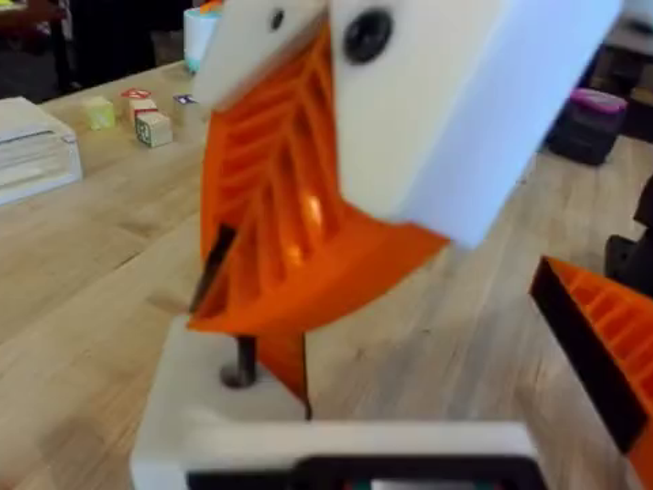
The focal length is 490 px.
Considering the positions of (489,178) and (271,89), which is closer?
(489,178)

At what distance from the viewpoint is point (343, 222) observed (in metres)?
0.105

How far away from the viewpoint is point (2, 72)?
2.943m

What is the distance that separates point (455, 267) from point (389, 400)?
7.08 inches

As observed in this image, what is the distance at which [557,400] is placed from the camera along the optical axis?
0.366m

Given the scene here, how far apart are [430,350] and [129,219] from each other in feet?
0.977

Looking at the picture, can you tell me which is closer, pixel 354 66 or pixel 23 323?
pixel 354 66

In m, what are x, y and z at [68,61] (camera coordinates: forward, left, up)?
(2.707, 1.435, 1.018)

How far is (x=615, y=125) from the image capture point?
0.705 metres

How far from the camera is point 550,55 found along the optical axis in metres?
0.091

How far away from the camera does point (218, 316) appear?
126 millimetres

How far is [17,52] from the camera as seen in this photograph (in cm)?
327.3

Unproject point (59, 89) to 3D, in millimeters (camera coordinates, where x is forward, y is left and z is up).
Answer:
(2656, 1462, 852)

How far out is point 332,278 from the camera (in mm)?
107

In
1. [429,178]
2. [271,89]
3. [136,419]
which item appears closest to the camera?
[429,178]

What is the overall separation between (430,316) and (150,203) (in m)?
0.291

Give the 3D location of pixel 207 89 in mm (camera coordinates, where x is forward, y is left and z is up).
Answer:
(156, 38, 49)

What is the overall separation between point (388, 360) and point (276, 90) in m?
0.275

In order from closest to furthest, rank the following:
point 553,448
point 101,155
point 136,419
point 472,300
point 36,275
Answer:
point 136,419 < point 553,448 < point 36,275 < point 472,300 < point 101,155

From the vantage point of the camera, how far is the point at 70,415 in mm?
295

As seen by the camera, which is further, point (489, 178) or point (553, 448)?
point (553, 448)

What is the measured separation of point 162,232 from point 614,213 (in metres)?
0.529

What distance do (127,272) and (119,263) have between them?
1.5 cm
